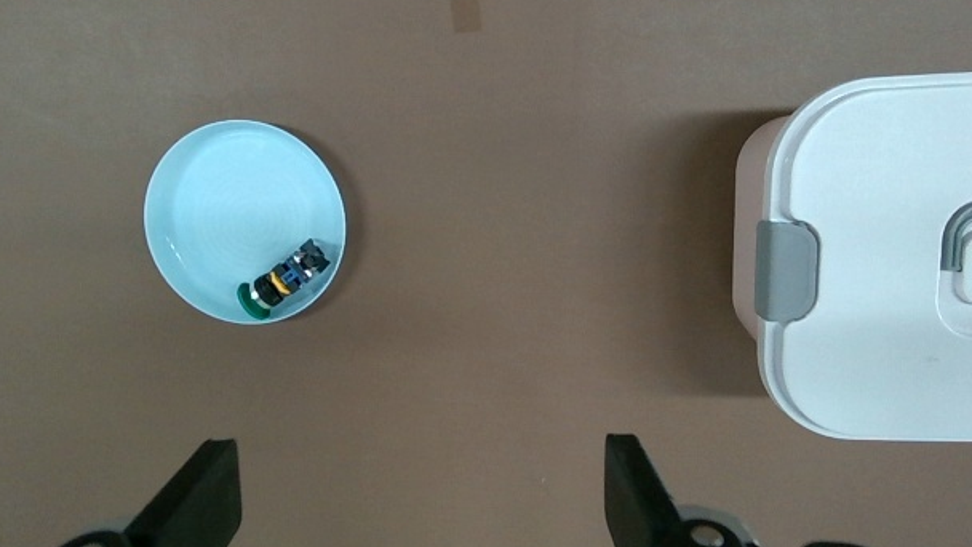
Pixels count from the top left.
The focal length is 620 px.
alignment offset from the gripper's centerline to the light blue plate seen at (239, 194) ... left: 19.5 centimetres, up: 4.5 centimetres
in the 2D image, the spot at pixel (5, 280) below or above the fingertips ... above
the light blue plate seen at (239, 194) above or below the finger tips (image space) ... above
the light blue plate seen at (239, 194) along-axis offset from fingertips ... 39.9 centimetres
